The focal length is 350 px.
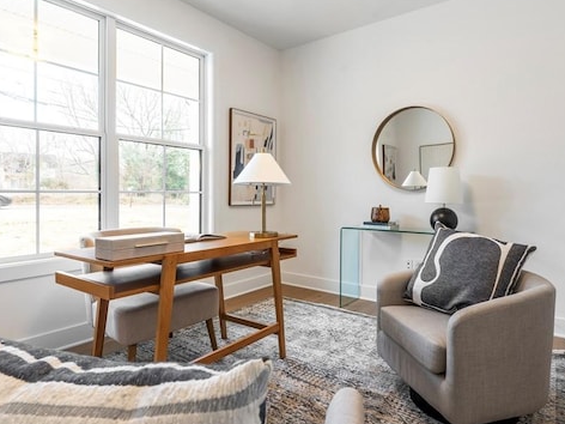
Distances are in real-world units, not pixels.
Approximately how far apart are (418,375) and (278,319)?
3.10 feet

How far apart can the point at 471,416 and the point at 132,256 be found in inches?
60.7

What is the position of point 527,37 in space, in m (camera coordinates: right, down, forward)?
(1.93, -1.37, 2.56)

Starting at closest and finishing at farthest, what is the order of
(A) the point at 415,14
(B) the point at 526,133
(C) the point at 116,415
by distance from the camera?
(C) the point at 116,415 → (B) the point at 526,133 → (A) the point at 415,14

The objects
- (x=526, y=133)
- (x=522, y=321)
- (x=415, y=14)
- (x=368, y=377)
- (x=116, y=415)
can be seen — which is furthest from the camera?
(x=415, y=14)

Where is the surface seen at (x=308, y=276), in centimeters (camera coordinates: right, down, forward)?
(31, 72, 401)

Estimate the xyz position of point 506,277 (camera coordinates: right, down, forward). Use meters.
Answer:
(1.09, 0.32, 1.62)

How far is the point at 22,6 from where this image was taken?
95.2 inches

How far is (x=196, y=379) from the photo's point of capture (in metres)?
0.41

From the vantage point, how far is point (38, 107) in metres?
2.51

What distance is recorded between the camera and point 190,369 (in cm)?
44

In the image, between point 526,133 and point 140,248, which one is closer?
point 140,248

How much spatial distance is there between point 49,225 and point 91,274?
1.02 m

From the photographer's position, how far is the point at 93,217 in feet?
9.15

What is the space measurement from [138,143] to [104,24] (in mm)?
908

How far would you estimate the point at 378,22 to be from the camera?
3.36 meters

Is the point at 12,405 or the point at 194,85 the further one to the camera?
the point at 194,85

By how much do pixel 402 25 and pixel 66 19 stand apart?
2781 mm

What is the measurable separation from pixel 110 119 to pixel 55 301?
1357mm

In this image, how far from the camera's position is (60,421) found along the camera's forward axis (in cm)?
37

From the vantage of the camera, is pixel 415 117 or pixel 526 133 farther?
pixel 415 117

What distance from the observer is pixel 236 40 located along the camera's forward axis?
369cm

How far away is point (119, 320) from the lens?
6.24 ft
